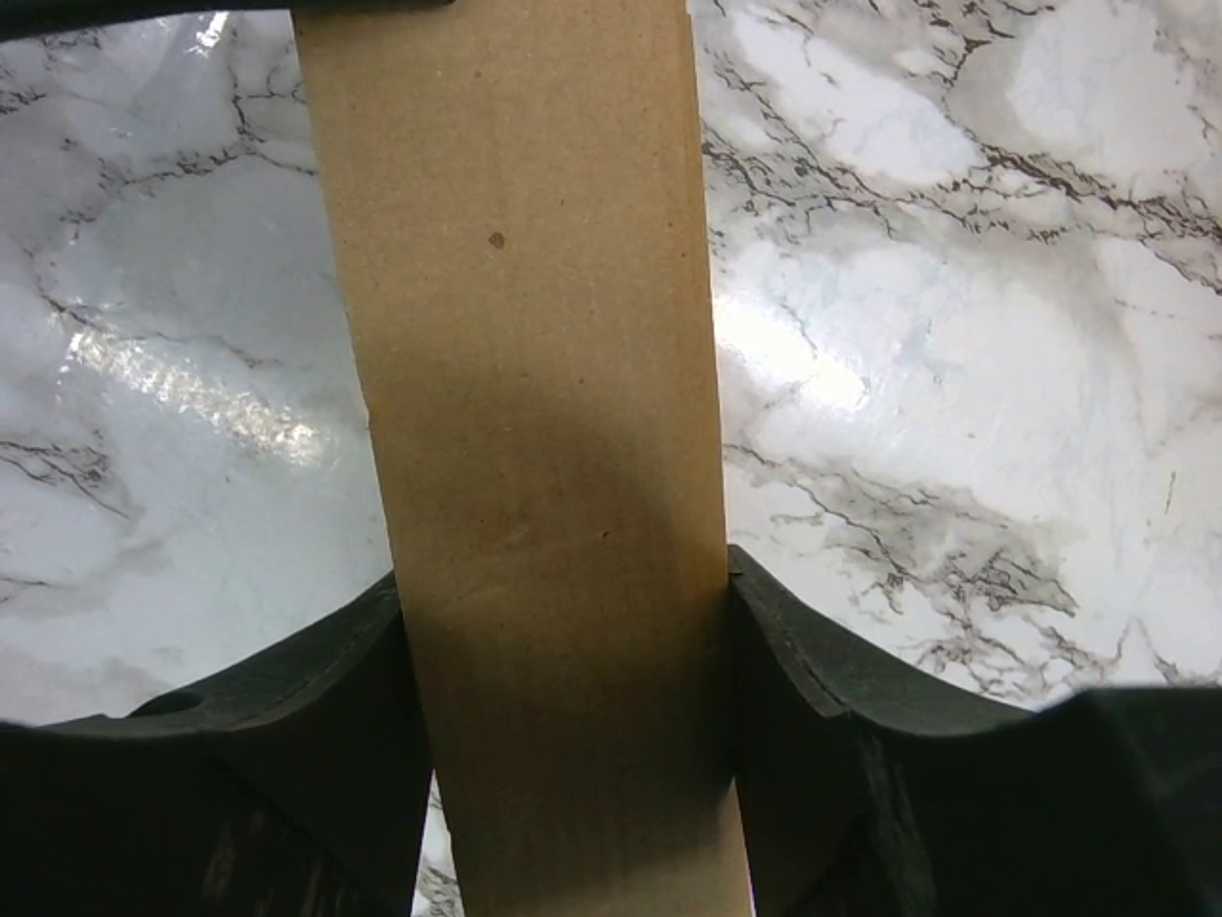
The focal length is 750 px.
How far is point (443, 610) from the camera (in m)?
0.107
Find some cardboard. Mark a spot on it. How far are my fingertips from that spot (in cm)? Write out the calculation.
Where the fingertips would meet: at (585, 562), depth ≈ 14.9 cm
Cardboard: at (510, 142), depth ≈ 9.4 cm
Forward = object depth - fingertip depth = 9.4 - 14.9 = -5.5 cm
Right of the fingertips ≈ -0.7 cm
Down from the fingertips ≈ -6.0 cm
Total distance = √(forward² + right² + down²) = √((-5.5)² + (-0.7)² + (-6.0)²) = 8.2 cm
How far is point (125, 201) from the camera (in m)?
0.173
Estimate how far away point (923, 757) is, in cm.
4.7
